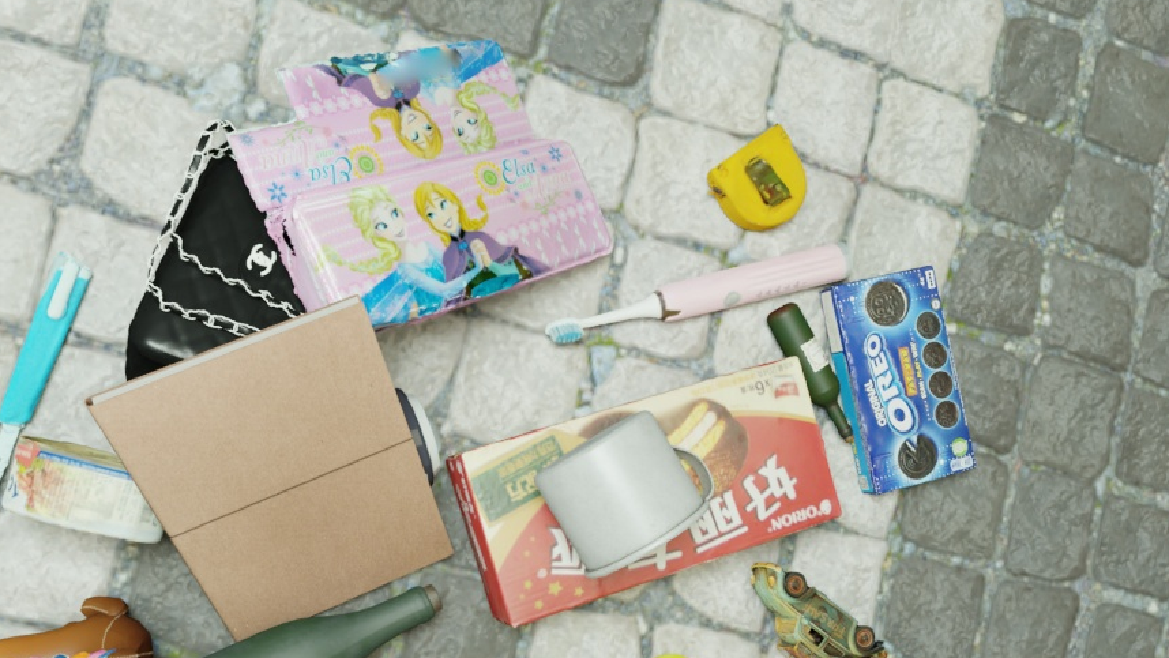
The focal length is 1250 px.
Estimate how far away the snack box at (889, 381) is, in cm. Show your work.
Edge pixels: (875, 276), (920, 484)
True size ~ 15.0 cm
Apparent size = sqrt((920 - 875)**2 + (484 - 276)**2) = 213 px
Depth = focal length * true size / apparent size = 1250 * 15.0 / 213 = 88.0 cm
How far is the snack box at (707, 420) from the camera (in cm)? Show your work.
Edge pixels: (471, 544), (822, 435)
True size ~ 23.9 cm
Apparent size = sqrt((822 - 471)**2 + (544 - 435)**2) = 368 px
Depth = focal length * true size / apparent size = 1250 * 23.9 / 368 = 81.2 cm
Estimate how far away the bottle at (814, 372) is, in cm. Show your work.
Edge pixels: (773, 309), (853, 440)
True size ~ 10.6 cm
Apparent size = sqrt((853 - 773)**2 + (440 - 309)**2) = 153 px
Depth = focal length * true size / apparent size = 1250 * 10.6 / 153 = 86.6 cm
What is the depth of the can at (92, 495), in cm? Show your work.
Edge pixels: (2, 494), (163, 531)
True size ~ 9.2 cm
Apparent size = sqrt((163 - 2)**2 + (531 - 494)**2) = 165 px
Depth = focal length * true size / apparent size = 1250 * 9.2 / 165 = 69.7 cm
